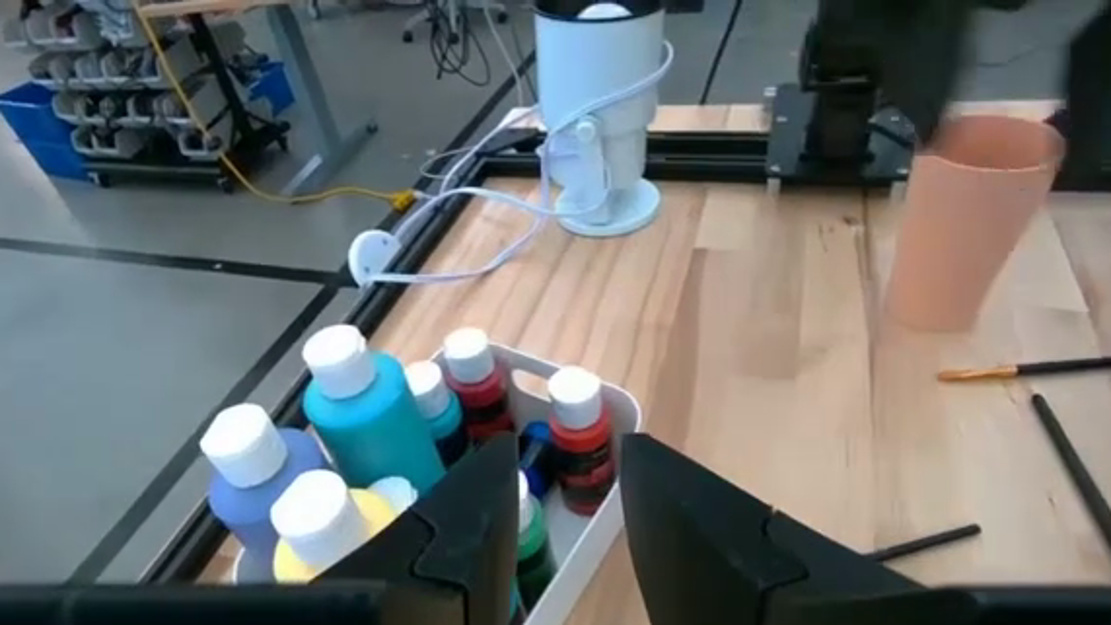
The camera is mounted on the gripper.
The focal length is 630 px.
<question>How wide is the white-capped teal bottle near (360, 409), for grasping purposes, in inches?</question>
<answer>About 1.8 inches across.</answer>
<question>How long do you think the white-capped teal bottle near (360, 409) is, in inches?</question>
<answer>It's about 3.0 inches long.</answer>
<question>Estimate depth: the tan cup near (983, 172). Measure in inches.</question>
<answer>Estimated at 14.0 inches.</answer>
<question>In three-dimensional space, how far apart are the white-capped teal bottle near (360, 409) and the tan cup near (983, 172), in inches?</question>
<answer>It's about 14.4 inches.</answer>
